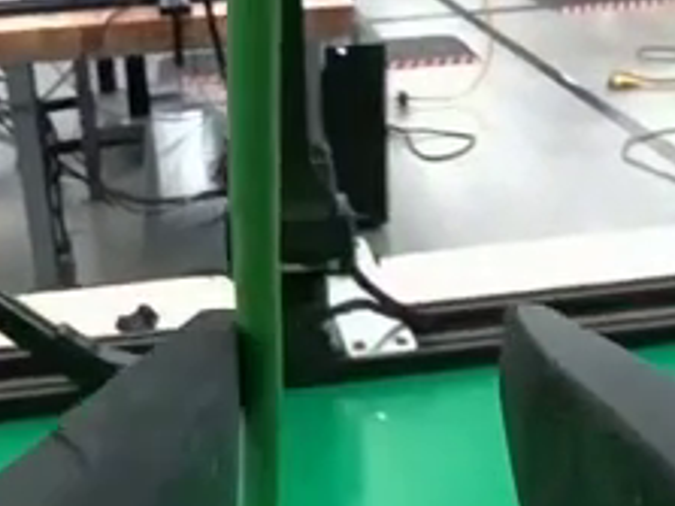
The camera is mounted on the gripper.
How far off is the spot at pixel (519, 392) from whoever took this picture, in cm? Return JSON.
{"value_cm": 10.5}
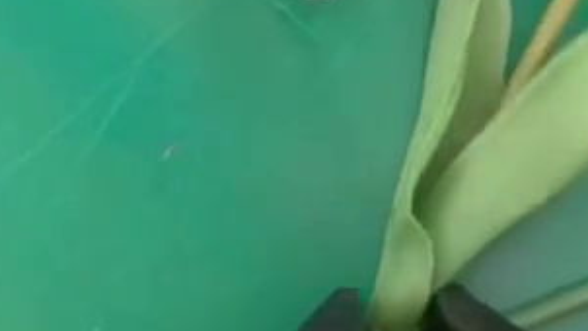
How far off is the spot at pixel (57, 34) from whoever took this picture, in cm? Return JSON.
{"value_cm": 13.1}
